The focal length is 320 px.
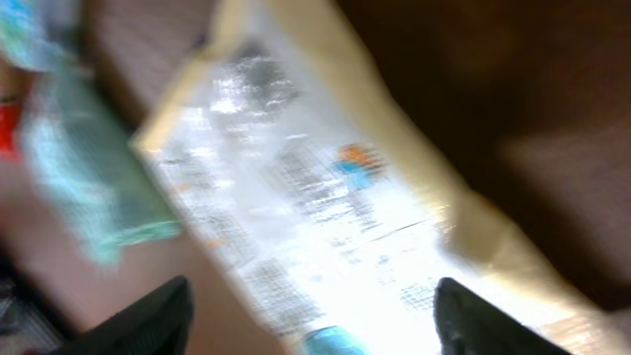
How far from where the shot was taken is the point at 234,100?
0.126m

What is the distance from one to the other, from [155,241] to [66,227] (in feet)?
0.409

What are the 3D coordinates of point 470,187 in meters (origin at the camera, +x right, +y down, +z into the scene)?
(0.062, 0.005, 0.124)

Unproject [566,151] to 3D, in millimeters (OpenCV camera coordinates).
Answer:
(86, -8, 107)

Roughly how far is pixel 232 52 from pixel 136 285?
230mm

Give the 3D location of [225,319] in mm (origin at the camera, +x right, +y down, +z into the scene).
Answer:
(-61, 100, 222)

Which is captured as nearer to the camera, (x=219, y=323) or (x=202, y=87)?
(x=202, y=87)

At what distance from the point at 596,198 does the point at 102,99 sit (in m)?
0.264

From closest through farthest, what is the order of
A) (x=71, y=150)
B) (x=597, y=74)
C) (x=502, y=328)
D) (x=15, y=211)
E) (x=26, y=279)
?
1. (x=502, y=328)
2. (x=597, y=74)
3. (x=71, y=150)
4. (x=15, y=211)
5. (x=26, y=279)

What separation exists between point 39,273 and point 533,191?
0.460 meters

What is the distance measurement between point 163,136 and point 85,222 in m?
0.100

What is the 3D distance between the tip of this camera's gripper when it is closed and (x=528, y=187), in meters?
0.087

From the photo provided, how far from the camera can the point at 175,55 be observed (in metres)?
0.172

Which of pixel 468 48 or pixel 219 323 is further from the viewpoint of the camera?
pixel 219 323

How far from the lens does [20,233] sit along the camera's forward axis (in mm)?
341

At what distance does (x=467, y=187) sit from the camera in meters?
0.124

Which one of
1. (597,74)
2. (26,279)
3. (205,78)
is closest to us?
(597,74)

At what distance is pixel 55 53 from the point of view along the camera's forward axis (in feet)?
0.619

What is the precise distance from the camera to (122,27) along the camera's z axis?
18.3cm

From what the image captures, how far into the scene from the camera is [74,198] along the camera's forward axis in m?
0.193

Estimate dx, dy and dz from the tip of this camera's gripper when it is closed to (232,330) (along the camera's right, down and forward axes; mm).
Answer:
(-56, 73, 127)

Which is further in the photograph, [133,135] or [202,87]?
[133,135]

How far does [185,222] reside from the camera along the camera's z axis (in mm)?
209

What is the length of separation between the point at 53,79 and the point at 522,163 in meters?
0.247

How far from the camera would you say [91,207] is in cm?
19.1

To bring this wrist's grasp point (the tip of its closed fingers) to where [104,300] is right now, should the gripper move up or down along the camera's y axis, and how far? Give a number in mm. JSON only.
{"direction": "down", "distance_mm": 82}

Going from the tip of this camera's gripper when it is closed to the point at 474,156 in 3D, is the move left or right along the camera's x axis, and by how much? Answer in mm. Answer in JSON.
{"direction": "right", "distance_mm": 61}
